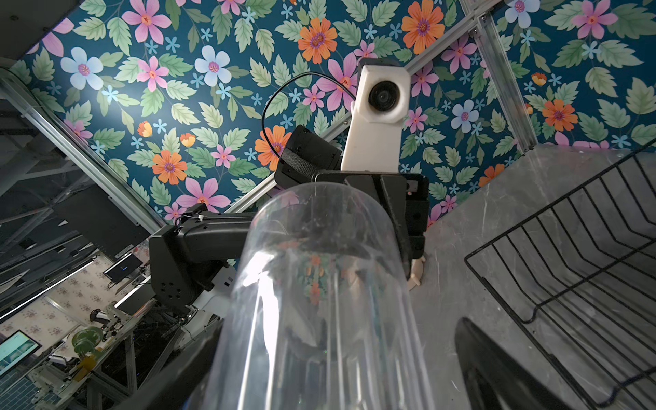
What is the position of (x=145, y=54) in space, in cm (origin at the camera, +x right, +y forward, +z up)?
(-49.2, 56.9, 33.3)

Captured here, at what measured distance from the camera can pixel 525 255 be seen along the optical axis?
0.454 metres

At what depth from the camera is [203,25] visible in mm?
570

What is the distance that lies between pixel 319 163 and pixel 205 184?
547 mm

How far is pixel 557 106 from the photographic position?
0.587 metres

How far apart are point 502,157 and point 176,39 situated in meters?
0.981

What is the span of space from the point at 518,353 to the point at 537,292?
0.107 metres

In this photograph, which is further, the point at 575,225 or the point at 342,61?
the point at 342,61

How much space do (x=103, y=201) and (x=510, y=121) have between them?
129.3cm

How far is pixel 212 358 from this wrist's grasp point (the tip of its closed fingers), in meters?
0.046

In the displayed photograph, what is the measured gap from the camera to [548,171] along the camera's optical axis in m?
0.574

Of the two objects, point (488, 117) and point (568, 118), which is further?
point (488, 117)

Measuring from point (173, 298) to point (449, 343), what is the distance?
18.39 inches

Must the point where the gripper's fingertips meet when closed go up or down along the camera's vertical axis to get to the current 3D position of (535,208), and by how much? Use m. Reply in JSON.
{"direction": "up", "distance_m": 0.027}

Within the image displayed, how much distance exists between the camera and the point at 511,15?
1.812 ft

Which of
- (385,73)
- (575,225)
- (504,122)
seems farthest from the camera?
(504,122)

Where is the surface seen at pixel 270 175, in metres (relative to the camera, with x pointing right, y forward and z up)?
(-0.213, 0.674, 0.061)

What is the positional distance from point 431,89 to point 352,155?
2.003ft

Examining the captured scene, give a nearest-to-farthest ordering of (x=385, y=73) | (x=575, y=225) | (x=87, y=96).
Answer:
(x=385, y=73) → (x=575, y=225) → (x=87, y=96)

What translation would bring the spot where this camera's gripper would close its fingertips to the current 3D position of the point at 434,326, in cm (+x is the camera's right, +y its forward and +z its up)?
(18.3, 36.7, -19.0)

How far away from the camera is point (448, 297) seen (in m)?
0.489

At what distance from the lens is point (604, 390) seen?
27.1 cm

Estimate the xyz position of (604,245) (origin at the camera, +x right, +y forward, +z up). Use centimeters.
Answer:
(43.5, 38.3, -7.5)

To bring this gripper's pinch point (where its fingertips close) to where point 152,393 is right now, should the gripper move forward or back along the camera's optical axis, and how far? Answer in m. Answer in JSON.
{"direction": "back", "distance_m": 0.038}

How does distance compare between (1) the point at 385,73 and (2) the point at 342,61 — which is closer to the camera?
(1) the point at 385,73

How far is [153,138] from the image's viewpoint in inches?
24.22

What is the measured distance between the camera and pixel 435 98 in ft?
2.229
